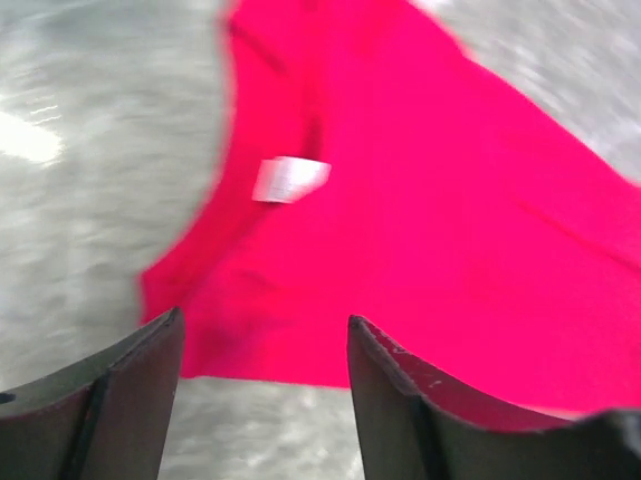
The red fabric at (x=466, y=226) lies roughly twenty-five centimetres from the fingertips.
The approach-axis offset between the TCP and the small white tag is eleven centimetres.
